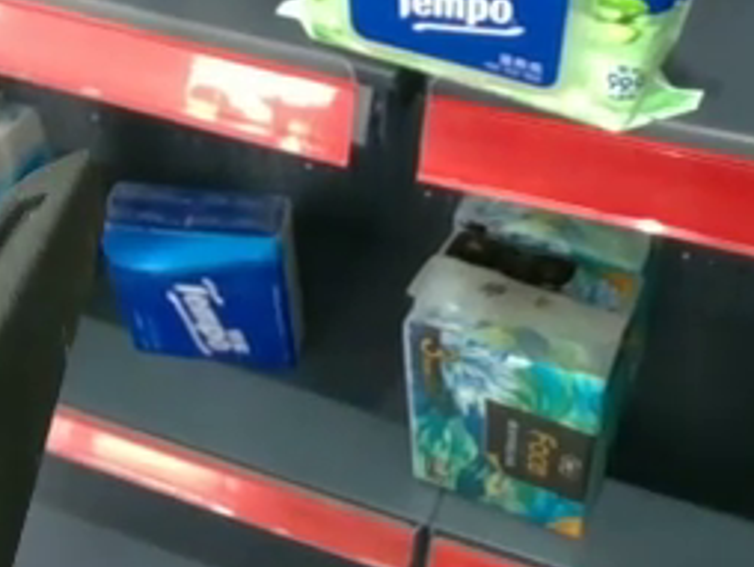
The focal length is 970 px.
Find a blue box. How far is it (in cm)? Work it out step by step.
Pixel: (197, 244)
Opposite edges: (196, 358), (211, 193)
Size in the image = √((211 − 196)² + (358 − 193)²) = 166 px
Actual size ≈ 12.5 cm
Depth = focal length × actual size / size in the image = 970 × 12.5 / 166 = 73.0 cm
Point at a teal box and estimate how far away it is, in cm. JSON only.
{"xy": [520, 354], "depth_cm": 54.9}
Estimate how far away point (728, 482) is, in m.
0.691
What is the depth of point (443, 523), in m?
0.650
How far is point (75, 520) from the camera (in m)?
0.917
